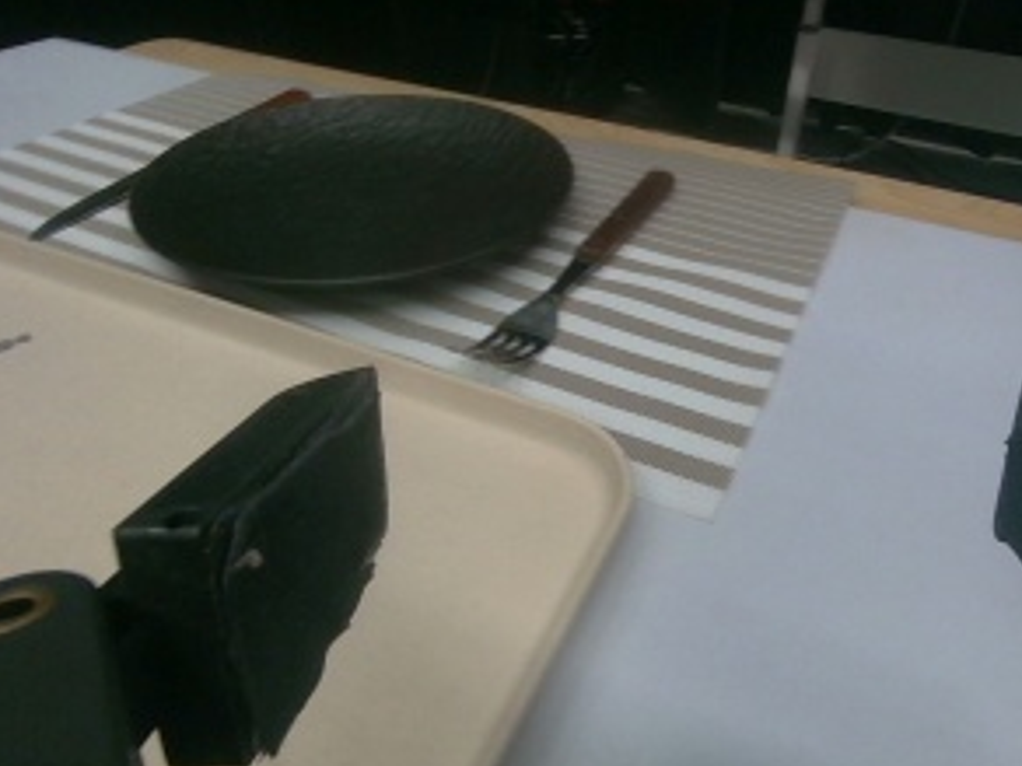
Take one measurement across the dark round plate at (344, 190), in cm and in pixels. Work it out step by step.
Actual size ~ 20.1 cm
Opposite edges: (130, 203), (567, 179)
Size in the image = sqrt((567 - 130)**2 + (203 - 179)**2) = 438 px
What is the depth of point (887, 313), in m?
0.339
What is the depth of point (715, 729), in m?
0.190
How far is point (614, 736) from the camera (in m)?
0.188
